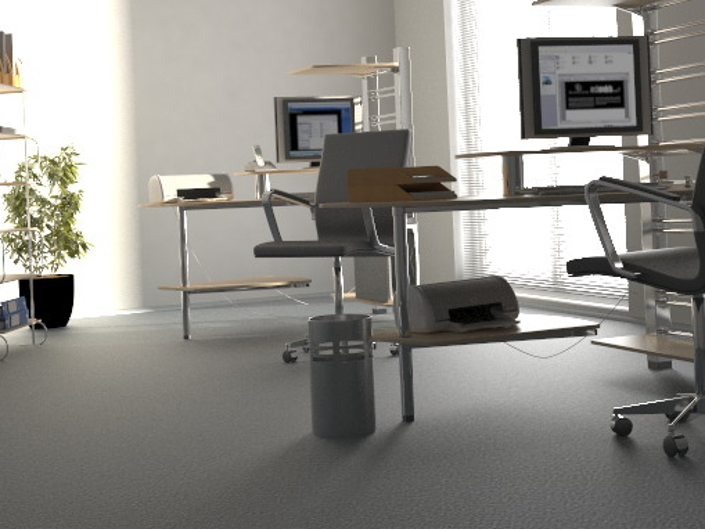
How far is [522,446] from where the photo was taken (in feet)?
12.0

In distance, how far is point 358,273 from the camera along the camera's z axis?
7.09 metres

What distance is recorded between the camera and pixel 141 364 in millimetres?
5792

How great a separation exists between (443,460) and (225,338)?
325cm

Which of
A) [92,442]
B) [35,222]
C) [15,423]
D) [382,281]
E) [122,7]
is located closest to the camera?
[92,442]

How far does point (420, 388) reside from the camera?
15.6 feet

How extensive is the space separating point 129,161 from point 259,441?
184 inches

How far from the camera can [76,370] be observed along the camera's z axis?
572cm

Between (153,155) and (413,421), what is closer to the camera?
(413,421)

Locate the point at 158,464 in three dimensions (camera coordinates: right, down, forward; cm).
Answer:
(-56, 58, 368)

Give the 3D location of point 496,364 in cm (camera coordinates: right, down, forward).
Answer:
(61, 43, 525)

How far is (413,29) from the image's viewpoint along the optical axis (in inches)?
342

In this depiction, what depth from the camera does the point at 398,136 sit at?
5.82 m

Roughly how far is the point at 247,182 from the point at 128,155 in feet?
2.77

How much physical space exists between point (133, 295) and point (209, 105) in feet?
4.55

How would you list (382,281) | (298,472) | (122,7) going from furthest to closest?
(122,7) > (382,281) > (298,472)

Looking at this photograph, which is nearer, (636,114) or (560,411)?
(560,411)

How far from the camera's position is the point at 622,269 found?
351 cm

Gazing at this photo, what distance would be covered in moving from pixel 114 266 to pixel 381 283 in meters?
2.28

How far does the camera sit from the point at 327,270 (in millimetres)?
8850

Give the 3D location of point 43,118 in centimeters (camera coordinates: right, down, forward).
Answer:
(-200, -95, 804)

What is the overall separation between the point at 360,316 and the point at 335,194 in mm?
1925

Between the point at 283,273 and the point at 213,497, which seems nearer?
the point at 213,497
